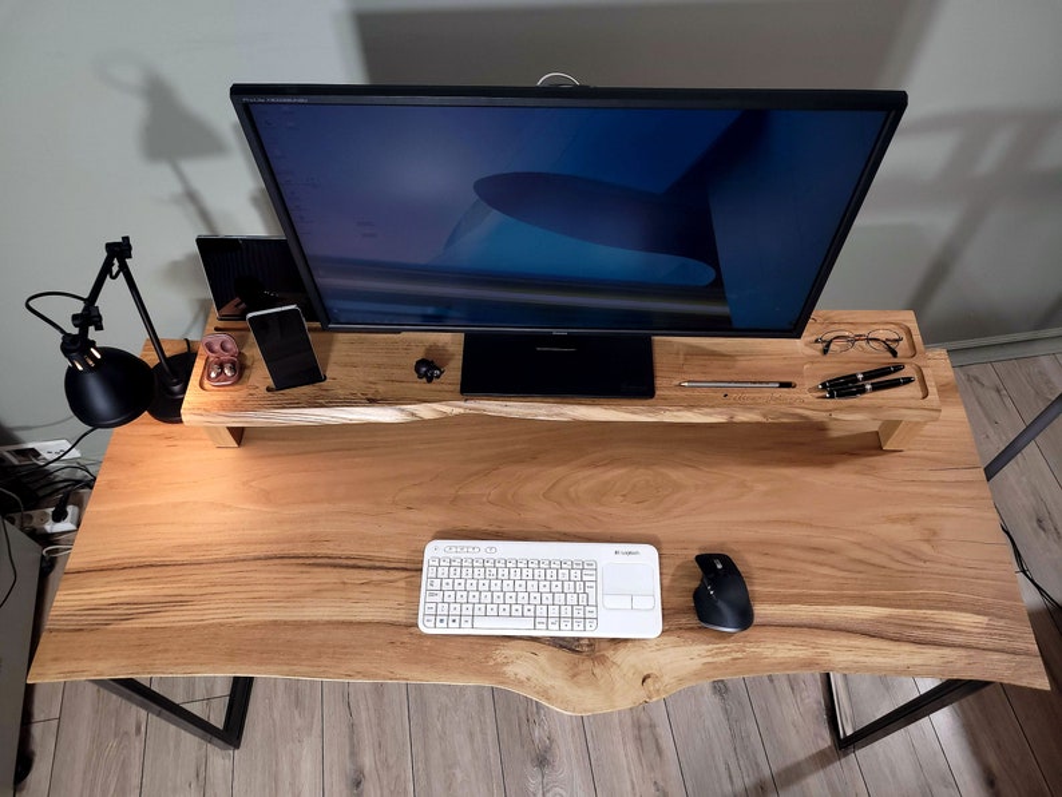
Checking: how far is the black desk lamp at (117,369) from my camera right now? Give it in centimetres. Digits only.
137.7
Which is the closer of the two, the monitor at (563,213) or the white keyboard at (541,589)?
monitor
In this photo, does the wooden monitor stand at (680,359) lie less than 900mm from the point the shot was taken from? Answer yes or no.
No.
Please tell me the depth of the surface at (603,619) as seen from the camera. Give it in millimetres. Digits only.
1486
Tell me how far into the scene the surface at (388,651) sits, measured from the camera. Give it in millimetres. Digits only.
1482
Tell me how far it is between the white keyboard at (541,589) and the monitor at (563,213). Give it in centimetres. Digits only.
56.7
